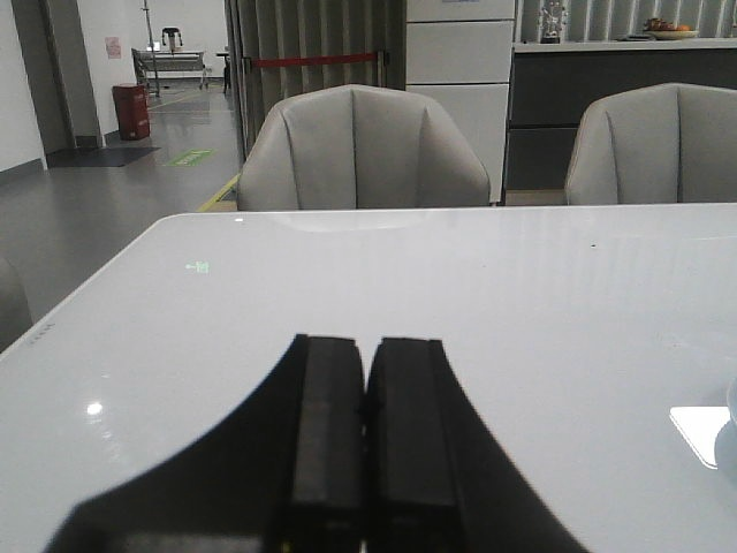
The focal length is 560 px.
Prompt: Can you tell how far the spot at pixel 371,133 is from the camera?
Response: approximately 116.8 centimeters

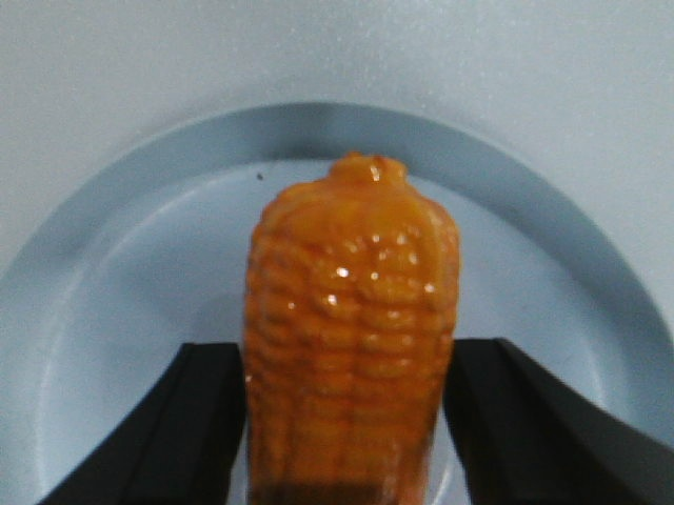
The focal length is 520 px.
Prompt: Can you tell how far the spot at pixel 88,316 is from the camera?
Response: approximately 14.7 centimeters

